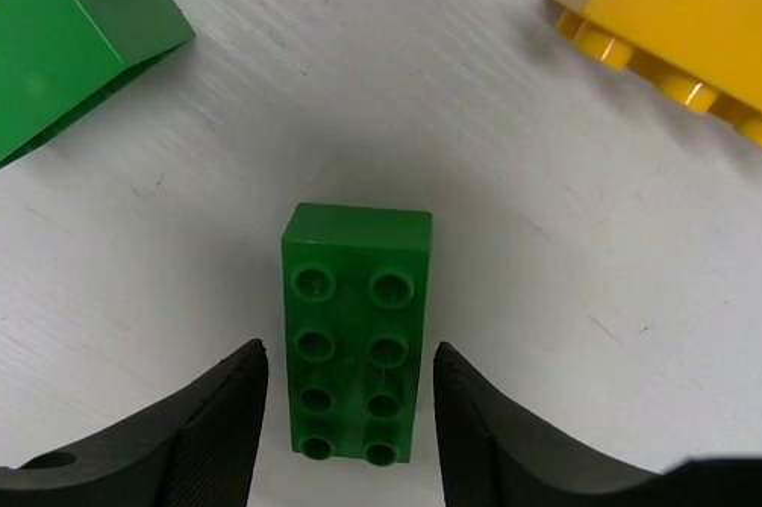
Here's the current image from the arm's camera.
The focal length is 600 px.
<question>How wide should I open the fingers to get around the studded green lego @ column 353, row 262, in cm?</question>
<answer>3.0cm, roughly.</answer>
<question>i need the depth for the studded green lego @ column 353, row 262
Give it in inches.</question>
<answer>4.8in, roughly.</answer>
